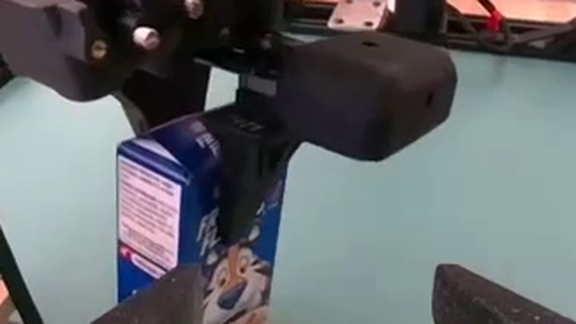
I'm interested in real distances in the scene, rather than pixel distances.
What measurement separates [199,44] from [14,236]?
0.248m

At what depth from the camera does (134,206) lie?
0.236 meters

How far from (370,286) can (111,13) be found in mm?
236

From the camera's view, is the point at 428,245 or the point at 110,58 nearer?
the point at 110,58

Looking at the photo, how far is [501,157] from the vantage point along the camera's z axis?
43.6 centimetres

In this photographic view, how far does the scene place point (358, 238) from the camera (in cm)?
36.9

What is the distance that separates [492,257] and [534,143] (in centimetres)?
13.5

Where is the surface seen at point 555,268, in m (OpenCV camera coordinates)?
(0.162, 0.065, 0.349)

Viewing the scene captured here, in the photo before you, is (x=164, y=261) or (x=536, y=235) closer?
(x=164, y=261)

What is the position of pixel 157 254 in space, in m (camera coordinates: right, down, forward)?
(-0.055, 0.039, 0.235)

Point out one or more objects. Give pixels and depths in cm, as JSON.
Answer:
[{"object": "blue cereal box", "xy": [198, 247], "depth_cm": 23.2}]

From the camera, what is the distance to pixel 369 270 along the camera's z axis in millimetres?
349

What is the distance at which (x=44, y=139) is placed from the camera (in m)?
0.461

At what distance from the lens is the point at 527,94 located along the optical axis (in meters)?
0.505

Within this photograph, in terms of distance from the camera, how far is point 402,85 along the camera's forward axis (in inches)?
6.36

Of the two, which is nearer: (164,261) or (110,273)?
(164,261)

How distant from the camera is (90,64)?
15.3 centimetres

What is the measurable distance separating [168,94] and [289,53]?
8.3 cm
